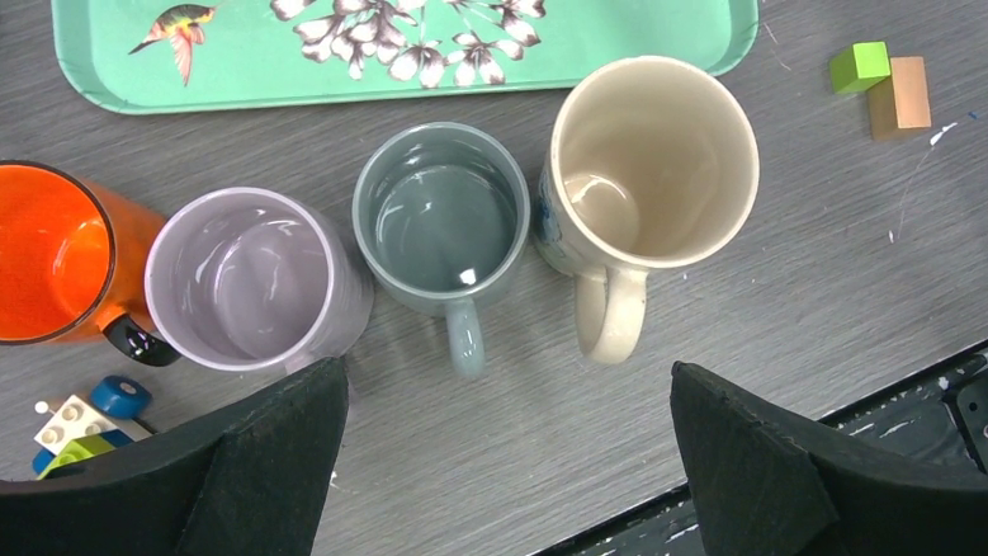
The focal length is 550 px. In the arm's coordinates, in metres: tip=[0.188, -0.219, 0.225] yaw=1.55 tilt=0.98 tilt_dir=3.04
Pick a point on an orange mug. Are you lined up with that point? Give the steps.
Orange mug: pixel (67, 235)
Going straight down, the gripper lands at: (478, 369)
Error right in the image ≈ -0.244 m
Error up in the image ≈ 0.079 m
Image right, in the arm's axes = (cos(yaw), sin(yaw)) = (cos(1.55), sin(1.55)) = (0.021, 1.000)
Image up, in the arm's axes = (-sin(yaw), cos(yaw)) = (-1.000, 0.021)
Move = error right · image right + error up · image up = -0.244 · (0.021, 1.000) + 0.079 · (-1.000, 0.021) = (-0.084, -0.242) m
Target = tip + move = (0.188, -0.219) + (-0.084, -0.242) = (0.104, -0.461) m
Distance to move = √((-0.084)² + (-0.242)²) = 0.256 m
Lined up (within 0.02 m)? 0.256 ≥ 0.02, so no
